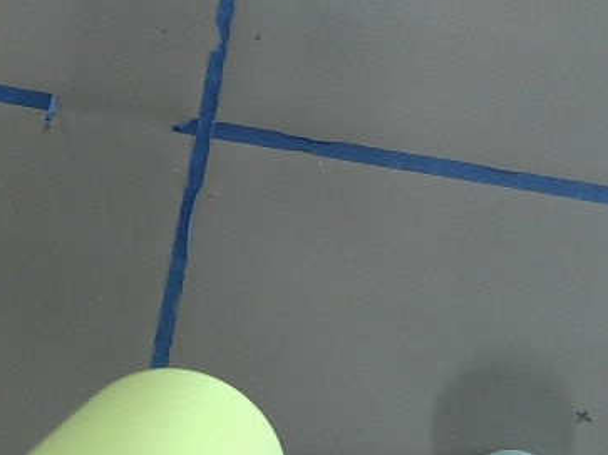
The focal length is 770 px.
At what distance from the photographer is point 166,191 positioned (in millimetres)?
440

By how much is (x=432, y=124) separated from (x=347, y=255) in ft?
0.29

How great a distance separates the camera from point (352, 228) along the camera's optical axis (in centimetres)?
44.6

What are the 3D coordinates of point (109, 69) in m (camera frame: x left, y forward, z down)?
(0.113, 0.438, -0.092)

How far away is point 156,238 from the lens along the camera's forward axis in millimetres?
439

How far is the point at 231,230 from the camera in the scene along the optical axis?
0.44m

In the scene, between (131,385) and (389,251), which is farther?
(389,251)

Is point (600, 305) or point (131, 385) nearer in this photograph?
point (131, 385)

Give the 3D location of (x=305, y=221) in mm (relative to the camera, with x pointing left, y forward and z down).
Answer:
(-1, 444, -3)

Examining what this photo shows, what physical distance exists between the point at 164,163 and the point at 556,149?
8.75 inches

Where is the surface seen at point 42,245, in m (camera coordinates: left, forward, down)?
(0.150, 0.435, 0.010)

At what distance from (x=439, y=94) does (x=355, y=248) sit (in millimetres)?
100

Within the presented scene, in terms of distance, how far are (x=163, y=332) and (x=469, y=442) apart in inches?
7.14

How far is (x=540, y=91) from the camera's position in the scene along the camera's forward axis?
452mm

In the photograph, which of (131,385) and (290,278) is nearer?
(131,385)

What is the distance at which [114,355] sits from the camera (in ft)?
1.44

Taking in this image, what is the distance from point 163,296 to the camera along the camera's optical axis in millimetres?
439

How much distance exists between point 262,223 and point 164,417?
0.988 ft

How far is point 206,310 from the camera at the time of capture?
1.446ft

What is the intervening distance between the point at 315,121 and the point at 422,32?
0.262 ft

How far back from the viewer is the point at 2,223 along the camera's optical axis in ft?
1.42
